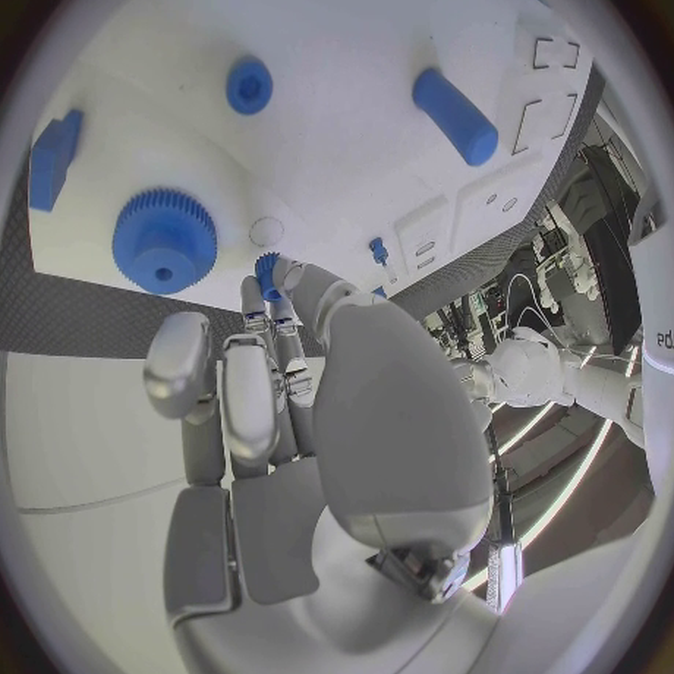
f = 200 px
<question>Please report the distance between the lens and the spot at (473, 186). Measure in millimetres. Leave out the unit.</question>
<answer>137</answer>
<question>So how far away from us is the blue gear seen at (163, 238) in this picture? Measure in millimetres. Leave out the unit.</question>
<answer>68</answer>
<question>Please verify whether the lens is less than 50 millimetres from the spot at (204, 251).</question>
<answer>Nope.</answer>
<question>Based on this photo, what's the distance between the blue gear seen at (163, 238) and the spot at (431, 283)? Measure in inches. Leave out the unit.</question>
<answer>15.6</answer>
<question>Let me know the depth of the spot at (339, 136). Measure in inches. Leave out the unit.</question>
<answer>3.2</answer>
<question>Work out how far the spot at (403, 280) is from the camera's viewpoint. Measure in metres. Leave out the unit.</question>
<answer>0.286</answer>
